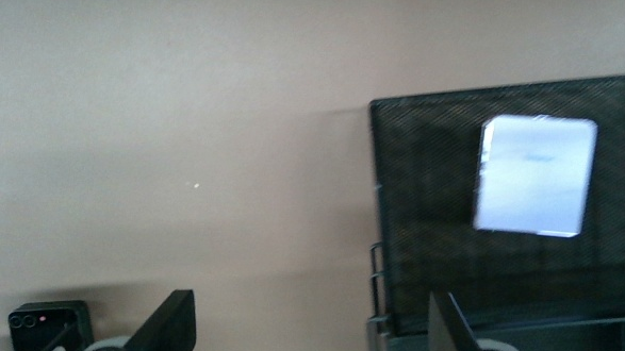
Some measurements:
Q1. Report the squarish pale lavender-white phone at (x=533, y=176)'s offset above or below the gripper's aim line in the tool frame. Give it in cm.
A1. up by 2.8 cm

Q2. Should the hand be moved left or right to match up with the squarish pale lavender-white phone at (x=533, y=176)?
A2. right

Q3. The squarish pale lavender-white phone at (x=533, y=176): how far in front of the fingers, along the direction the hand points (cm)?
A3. approx. 13.4 cm

